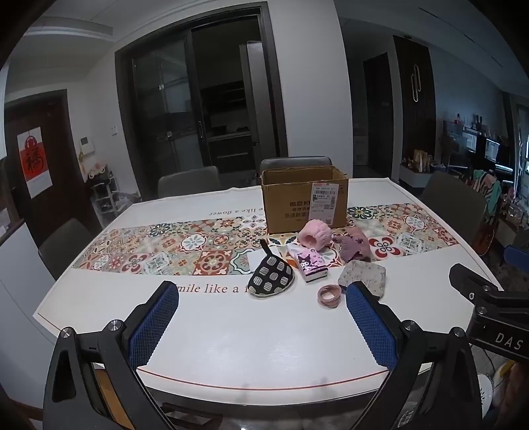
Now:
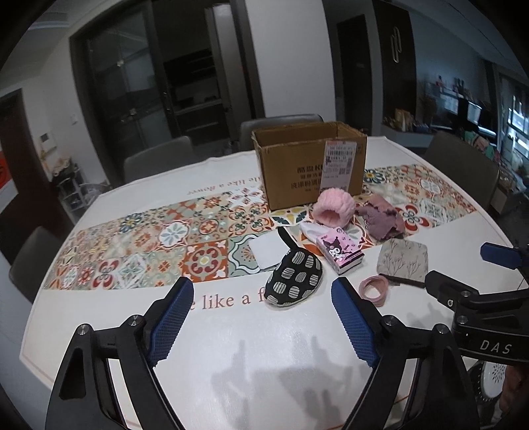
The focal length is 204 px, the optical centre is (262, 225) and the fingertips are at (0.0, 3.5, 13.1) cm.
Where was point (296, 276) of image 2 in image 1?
[270, 275]
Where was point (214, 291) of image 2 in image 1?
[215, 282]
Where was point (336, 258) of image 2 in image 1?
[304, 268]
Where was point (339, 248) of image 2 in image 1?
[308, 262]
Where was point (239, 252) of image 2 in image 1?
[239, 259]
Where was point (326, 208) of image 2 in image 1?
[307, 233]
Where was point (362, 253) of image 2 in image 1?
[326, 268]
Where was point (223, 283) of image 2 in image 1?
[223, 277]
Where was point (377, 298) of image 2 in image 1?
[329, 299]
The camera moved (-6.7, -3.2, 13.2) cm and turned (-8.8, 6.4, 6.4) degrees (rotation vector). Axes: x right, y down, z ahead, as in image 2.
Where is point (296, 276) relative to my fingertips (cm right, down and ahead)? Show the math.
Same point in image 1: (270, 275)
Lens distortion: small
Without the rotation = (270, 275) rotated by (8.8, -6.4, -6.4) degrees = (251, 243)
Shift in x = 251 - 296 = -45 px
Pixels from centre = 251 - 262 = -11 px
Depth = (focal length × move right - pixels from centre × move ahead) / shift = (204 × (-6.7) - (-11) × 13.2) / (-45) = (-1366.8 - (-145.2)) / (-45) = -1221.6 / (-45) = 27.1 cm
Right of the camera ≈ 4.7 cm
Down from the camera ≈ 7.1 cm
From the fingertips = (right, down, depth) - fingertips = (4.7, 7.1, 27.1) - (0.0, 3.5, 13.1) = (4.7, 3.6, 14.0) cm
Between the fingers? no
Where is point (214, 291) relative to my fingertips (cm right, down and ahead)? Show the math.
Same point in image 1: (215, 282)
Lens distortion: small
Without the rotation = (215, 282) rotated by (8.8, -6.4, -6.4) degrees = (197, 257)
Shift in y = 257 - 291 = -34 px
Pixels from centre = 257 - 225 = 32 px
Depth = (focal length × move down - pixels from centre × move ahead) / shift = (204 × (-3.2) - 32 × 13.2) / (-34) = (-652.8 - 422.4) / (-34) = -1075.2 / (-34) = 31.6 cm
Right of the camera ≈ -7.9 cm
Down from the camera ≈ 10.9 cm
From the fingertips = (right, down, depth) - fingertips = (-7.9, 10.9, 31.6) - (0.0, 3.5, 13.1) = (-7.9, 7.4, 18.5) cm
Between the fingers? no
